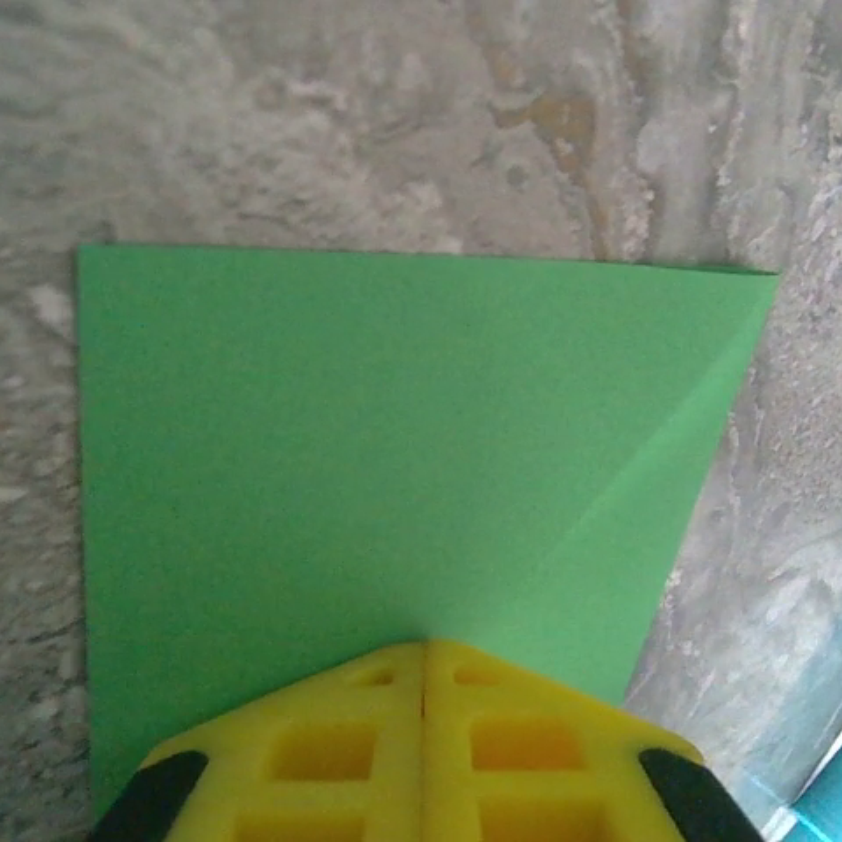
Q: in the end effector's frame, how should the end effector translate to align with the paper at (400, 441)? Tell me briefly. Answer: Approximately 0.2 centimetres left and 3.9 centimetres up.
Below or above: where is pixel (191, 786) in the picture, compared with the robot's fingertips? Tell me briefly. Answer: In the picture, pixel (191, 786) is below the robot's fingertips.
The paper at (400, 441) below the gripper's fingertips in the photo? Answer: No.
